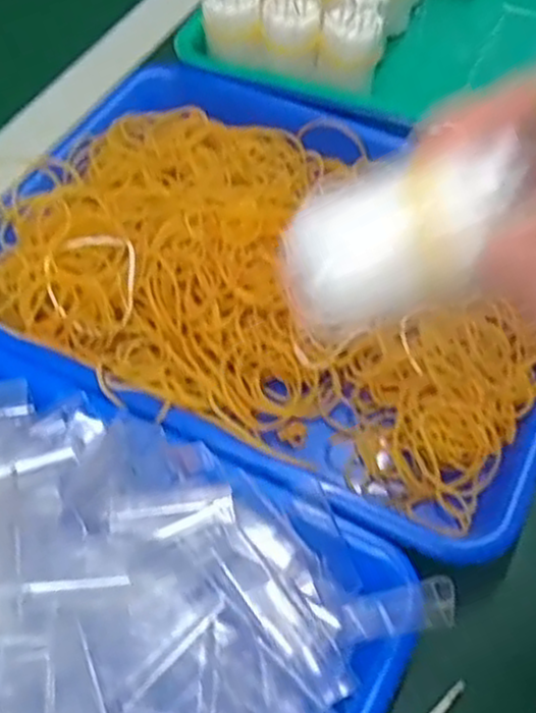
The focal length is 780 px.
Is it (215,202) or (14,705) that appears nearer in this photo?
(14,705)

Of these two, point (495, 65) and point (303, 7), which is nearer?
point (303, 7)

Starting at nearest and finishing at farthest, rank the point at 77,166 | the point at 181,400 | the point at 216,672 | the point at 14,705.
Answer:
1. the point at 14,705
2. the point at 216,672
3. the point at 181,400
4. the point at 77,166

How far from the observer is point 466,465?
0.378 m

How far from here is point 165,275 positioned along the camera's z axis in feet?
1.345

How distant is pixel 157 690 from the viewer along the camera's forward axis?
0.287 metres

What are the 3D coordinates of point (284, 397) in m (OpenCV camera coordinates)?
(0.009, 0.022, 0.406)

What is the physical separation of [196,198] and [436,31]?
13.19 inches

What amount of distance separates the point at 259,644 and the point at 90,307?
0.199 meters

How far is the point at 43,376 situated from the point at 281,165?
216 mm

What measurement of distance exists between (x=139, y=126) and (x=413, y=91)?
29.1cm

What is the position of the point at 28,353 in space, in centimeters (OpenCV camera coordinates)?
(-12.2, -0.1, 39.3)

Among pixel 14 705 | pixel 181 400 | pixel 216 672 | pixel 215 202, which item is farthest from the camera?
pixel 215 202

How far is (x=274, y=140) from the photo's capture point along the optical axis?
1.663 feet

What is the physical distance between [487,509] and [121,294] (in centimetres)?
21.3

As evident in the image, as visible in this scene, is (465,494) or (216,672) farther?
(465,494)

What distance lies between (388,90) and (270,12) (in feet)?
0.701

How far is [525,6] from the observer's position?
642 mm

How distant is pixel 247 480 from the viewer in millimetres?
356

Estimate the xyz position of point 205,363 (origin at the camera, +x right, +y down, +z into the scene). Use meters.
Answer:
(-0.032, 0.003, 0.392)

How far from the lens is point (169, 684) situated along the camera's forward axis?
29.0cm

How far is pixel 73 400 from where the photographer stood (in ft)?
1.213

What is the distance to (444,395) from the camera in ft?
1.272
